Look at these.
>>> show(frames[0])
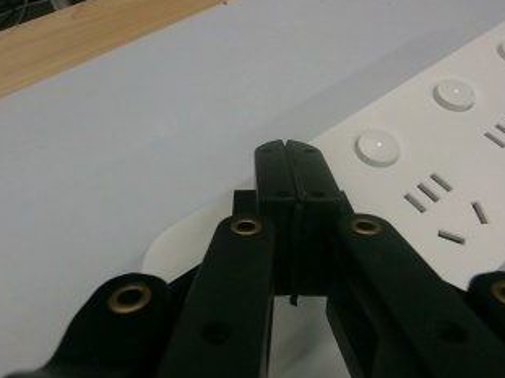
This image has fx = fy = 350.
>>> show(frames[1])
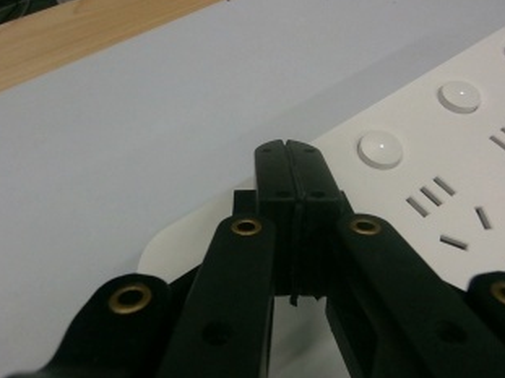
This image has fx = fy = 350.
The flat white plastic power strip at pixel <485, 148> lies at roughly 11.8 centimeters from the camera.
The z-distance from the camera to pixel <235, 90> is 18.4 centimeters.
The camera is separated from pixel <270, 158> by 10.2 centimeters.
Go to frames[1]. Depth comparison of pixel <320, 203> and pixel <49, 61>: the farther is pixel <49, 61>.
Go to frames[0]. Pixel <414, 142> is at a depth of 12.2 centimeters.
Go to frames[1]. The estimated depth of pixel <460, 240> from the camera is 10.1 centimeters.
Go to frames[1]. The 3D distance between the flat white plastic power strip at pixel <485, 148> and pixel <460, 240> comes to 3.9 centimeters.
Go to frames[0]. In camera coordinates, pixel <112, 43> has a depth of 24.5 centimeters.
